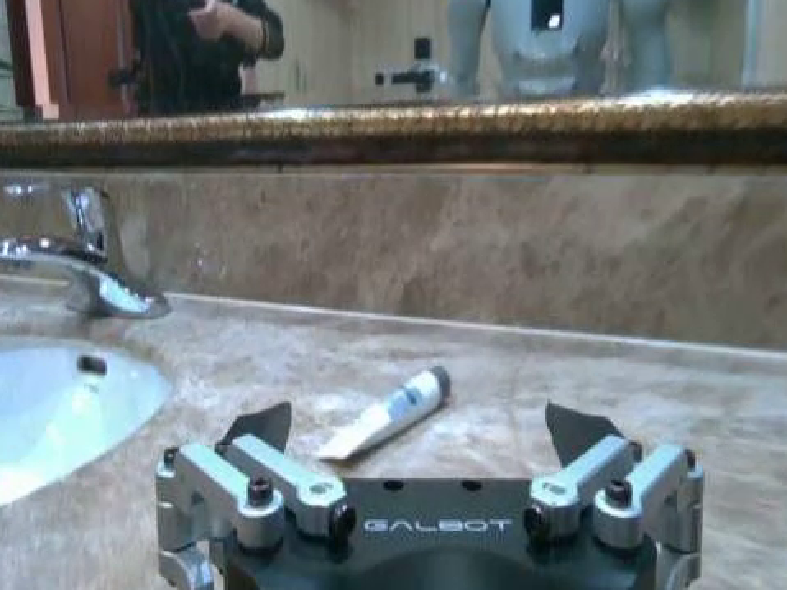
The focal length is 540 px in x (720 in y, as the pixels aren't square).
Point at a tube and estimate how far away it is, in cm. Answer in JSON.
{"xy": [391, 413], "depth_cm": 38.0}
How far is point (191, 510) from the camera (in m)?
0.15
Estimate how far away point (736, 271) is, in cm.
48.4
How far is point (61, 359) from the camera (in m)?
0.61
